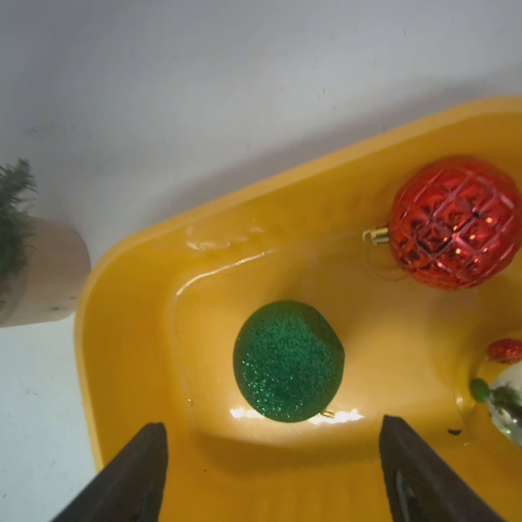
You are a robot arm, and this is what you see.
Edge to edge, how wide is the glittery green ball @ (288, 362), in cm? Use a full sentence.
Edge to edge, the glittery green ball @ (288, 362) spans 5.5 centimetres.
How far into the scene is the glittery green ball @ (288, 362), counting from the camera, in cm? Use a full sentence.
The glittery green ball @ (288, 362) has a depth from the camera of 14.2 centimetres.
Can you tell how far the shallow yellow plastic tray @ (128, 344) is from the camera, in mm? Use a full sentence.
The shallow yellow plastic tray @ (128, 344) appears at a camera distance of 173 millimetres.
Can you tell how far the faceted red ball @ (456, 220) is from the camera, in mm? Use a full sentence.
The faceted red ball @ (456, 220) has a depth from the camera of 125 millimetres.
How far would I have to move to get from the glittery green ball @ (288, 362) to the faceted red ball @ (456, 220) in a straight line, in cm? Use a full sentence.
Measured in 3D, the distance from the glittery green ball @ (288, 362) to the faceted red ball @ (456, 220) is 9.5 centimetres.
